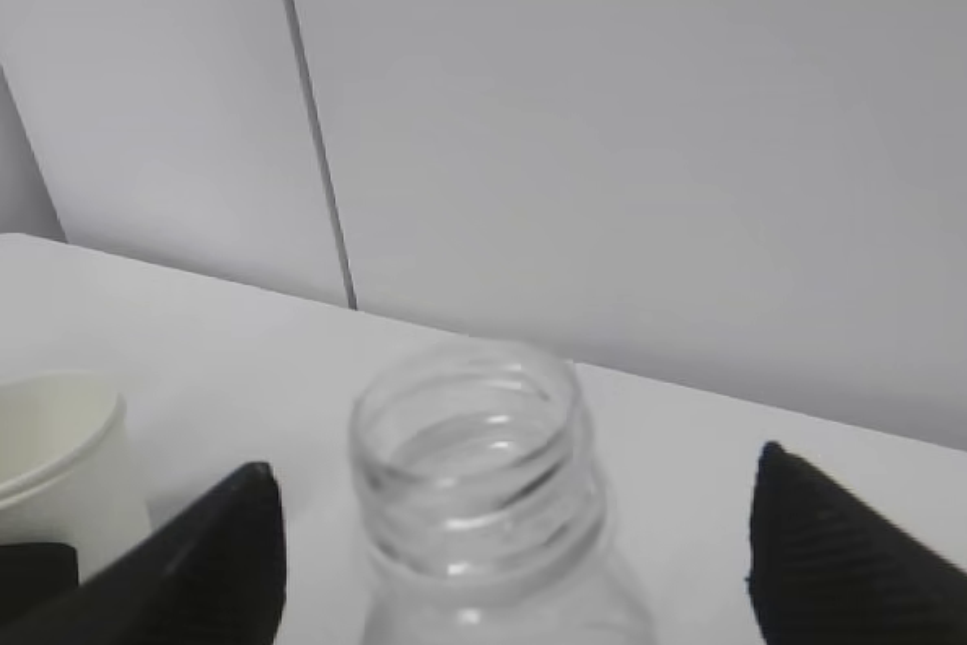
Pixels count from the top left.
Query: Should the gripper translate right or left in the image frame to increase separation from the cream-white cup?
Result: right
Query: I need the bottle at the cream-white cup. Do I move it left or right in the picture?
Result: left
Query: Which vertical image direction should the gripper follow to line up with the bottle?
Result: down
Query: Please state whether the bottle is down or up from the cream-white cup in the image frame.
Result: down
